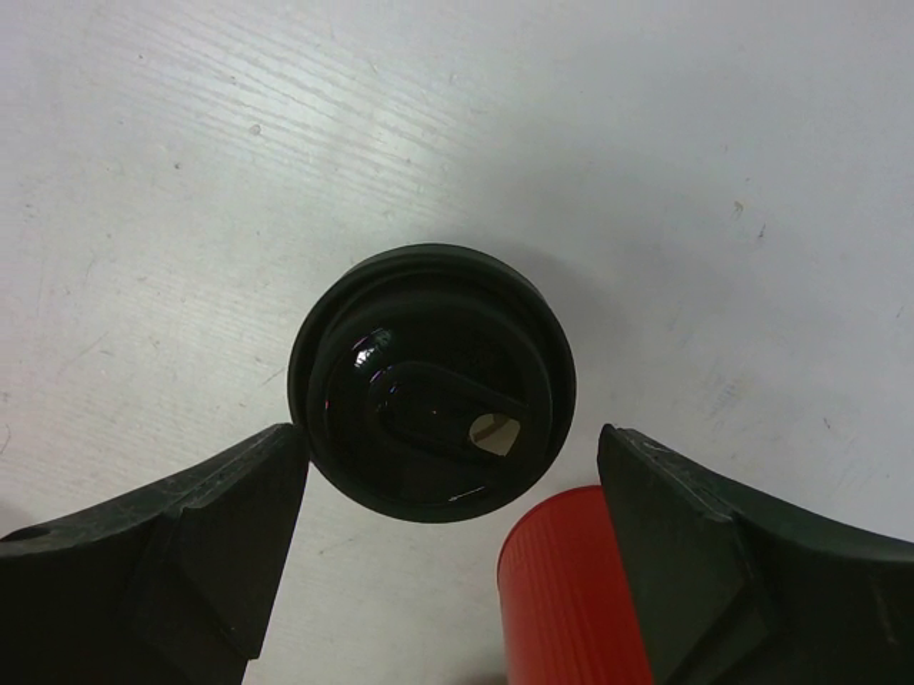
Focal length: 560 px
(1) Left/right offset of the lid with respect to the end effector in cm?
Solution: left 0.3 centimeters
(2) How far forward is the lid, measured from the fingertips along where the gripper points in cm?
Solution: 1.2 centimeters
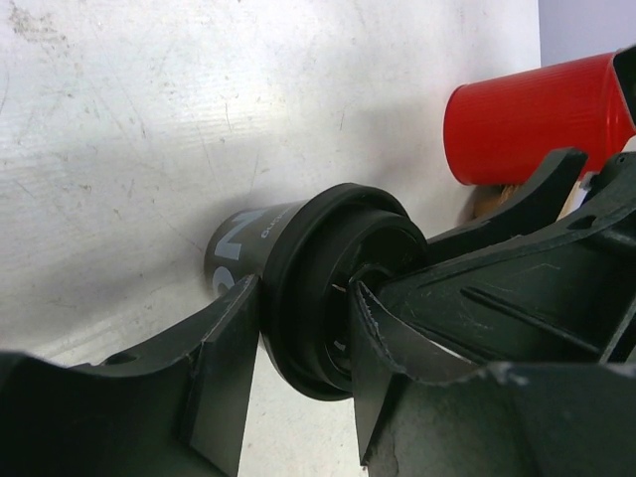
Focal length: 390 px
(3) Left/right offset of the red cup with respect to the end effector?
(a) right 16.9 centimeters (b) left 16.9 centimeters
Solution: a
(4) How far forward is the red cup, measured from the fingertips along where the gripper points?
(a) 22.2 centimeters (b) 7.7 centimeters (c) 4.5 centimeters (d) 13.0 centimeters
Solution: a
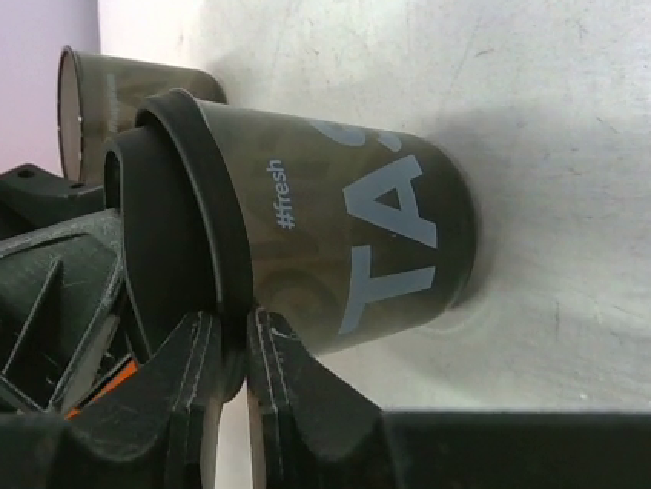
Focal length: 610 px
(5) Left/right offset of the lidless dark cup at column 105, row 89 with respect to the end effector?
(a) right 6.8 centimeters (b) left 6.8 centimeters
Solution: b
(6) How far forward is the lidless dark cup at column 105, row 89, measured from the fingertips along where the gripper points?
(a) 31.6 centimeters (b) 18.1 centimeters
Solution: b
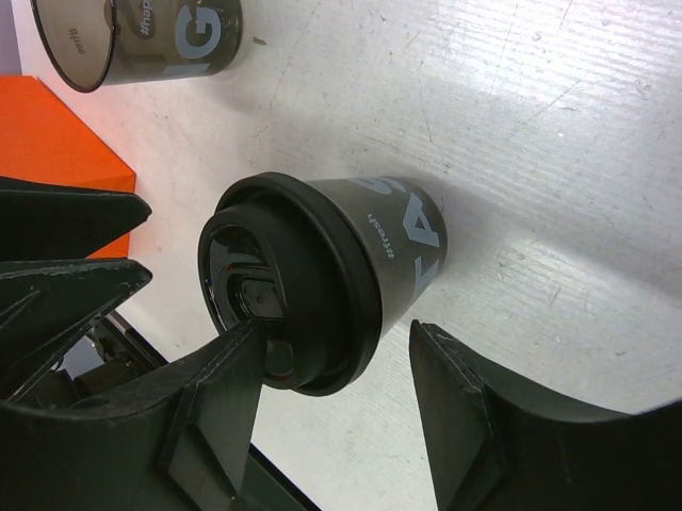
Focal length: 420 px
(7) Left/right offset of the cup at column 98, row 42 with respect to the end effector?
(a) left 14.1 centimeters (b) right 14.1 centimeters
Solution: a
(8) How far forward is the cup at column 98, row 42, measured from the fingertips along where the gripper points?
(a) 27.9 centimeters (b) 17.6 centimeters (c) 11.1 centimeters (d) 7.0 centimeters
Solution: b
